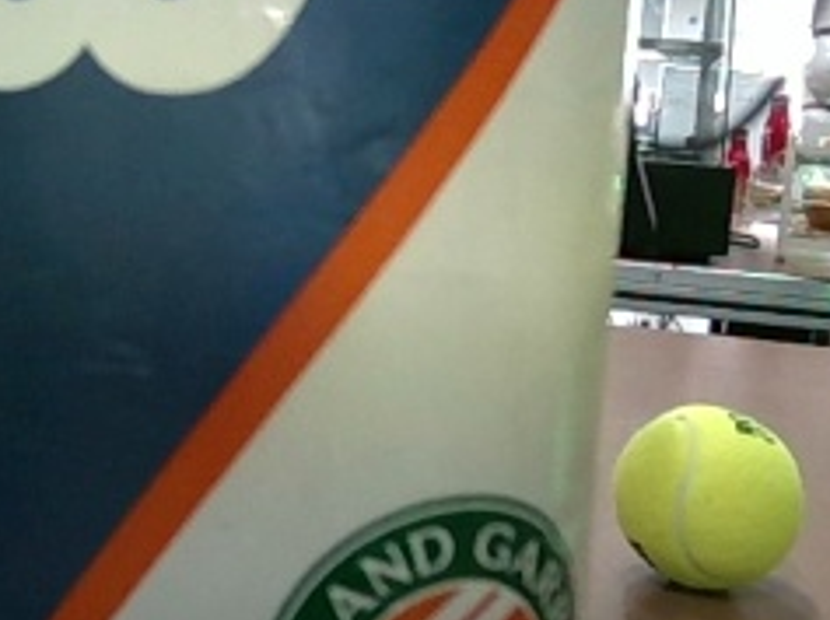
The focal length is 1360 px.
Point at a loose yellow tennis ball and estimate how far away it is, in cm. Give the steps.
Pixel: (705, 495)
Opposite edges: (709, 404), (709, 590)
Size in pixels = 590 - 404 = 186 px
Physical size ≈ 6.6 cm
Distance from the camera = focal length × physical size / size in pixels = 1360 × 6.6 / 186 = 48.3 cm
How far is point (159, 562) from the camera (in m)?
0.098
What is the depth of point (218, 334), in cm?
9.6
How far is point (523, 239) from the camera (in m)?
0.102
